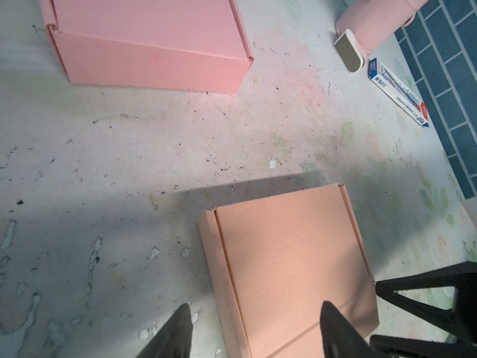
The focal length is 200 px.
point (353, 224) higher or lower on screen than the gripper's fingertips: Higher.
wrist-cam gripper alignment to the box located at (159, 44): Left by 0.072 m, up by 0.116 m.
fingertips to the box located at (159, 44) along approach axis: 0.129 m.
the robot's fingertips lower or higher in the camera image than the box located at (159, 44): Lower.
